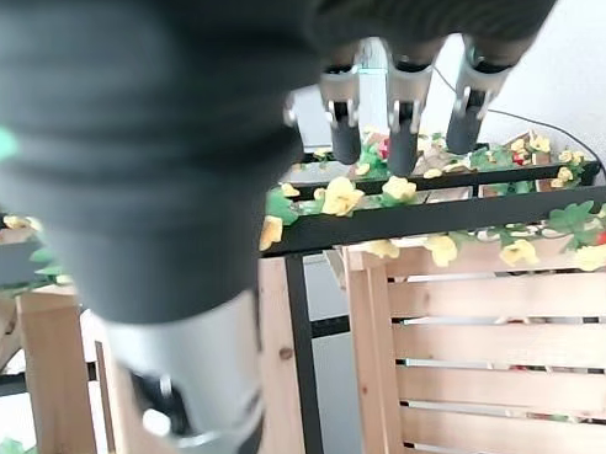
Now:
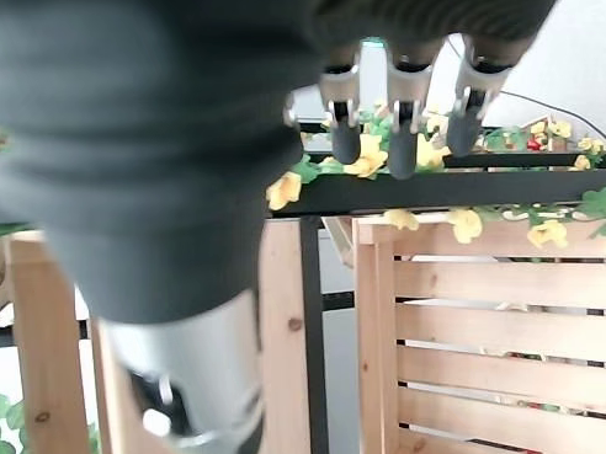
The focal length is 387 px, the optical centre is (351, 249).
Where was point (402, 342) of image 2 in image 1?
[401, 362]
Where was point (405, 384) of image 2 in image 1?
[407, 403]
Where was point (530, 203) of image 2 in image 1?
[503, 224]
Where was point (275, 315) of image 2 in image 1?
[266, 347]
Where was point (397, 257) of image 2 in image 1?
[390, 279]
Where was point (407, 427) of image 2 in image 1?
[411, 446]
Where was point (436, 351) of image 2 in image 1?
[435, 368]
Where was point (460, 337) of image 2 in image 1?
[456, 353]
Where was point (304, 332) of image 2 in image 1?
[295, 361]
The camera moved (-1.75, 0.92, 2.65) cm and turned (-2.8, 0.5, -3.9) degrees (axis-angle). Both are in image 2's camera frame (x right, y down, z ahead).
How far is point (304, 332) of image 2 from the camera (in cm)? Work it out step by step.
Same point in image 1: (295, 361)
Lens distortion: small
Corrected for the turn = (295, 361) rotated by (2.8, -0.5, 3.9) degrees = (286, 337)
Disparity in x = 286 − 304 = -18 px
Pixels from centre = 286 − 351 = -65 px
Depth = (focal length × move right − pixels from centre × move ahead) / disparity = (387 × (-1.75) − (-65) × 2.65) / (-18) = (-677.25 − (-172.25)) / (-18) = -505 / (-18) = 28.1 cm
